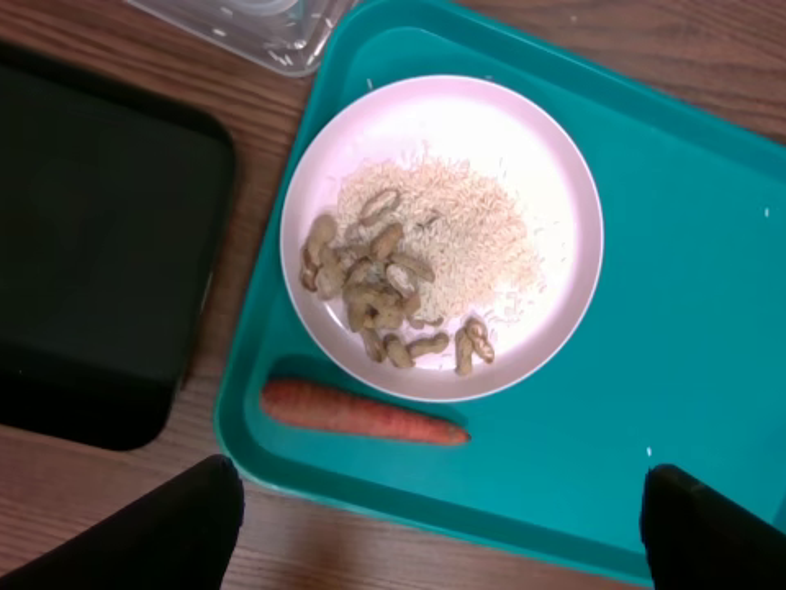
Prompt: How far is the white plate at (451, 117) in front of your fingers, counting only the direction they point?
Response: It's 0.249 metres.

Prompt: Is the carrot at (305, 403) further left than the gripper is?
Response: yep

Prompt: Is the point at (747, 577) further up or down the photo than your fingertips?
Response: The point at (747, 577) is further down in the photo.

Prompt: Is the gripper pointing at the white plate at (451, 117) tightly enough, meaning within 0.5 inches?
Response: nope

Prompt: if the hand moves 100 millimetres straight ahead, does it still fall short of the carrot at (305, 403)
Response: yep

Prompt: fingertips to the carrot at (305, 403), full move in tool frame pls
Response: It's 0.079 metres left, 0.117 metres down and 0.176 metres forward.

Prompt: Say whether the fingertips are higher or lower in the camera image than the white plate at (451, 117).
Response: The fingertips are lower in the camera image.

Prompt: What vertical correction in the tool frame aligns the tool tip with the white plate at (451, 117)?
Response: You'd move 0.030 metres up.

